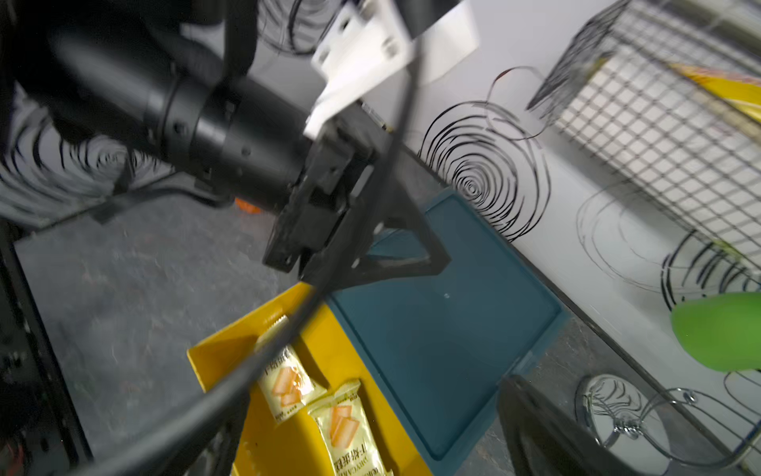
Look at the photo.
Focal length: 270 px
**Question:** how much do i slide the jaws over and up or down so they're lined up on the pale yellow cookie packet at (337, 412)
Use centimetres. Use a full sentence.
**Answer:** Centering the claw on the pale yellow cookie packet at (337, 412) means moving it 3.5 cm to the left and 15.9 cm down.

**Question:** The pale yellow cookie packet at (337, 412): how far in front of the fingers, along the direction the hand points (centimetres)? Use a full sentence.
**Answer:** Counting only the direction the gripper points, the pale yellow cookie packet at (337, 412) is ahead of the jaw tips by 9.1 cm.

